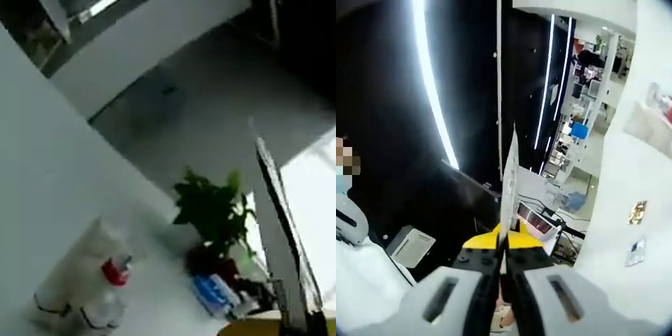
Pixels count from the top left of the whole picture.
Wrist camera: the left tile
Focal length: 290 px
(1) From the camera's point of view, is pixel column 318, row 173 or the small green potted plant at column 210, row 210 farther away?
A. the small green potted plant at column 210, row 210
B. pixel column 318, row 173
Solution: B. pixel column 318, row 173
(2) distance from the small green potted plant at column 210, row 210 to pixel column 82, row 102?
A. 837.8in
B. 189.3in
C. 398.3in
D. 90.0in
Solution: D. 90.0in
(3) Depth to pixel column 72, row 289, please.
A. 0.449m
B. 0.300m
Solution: B. 0.300m
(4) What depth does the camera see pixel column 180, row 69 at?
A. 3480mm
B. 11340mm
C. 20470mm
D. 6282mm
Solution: A. 3480mm
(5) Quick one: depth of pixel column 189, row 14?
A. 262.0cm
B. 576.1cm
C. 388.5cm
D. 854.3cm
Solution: A. 262.0cm
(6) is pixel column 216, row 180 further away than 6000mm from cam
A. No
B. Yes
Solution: A. No
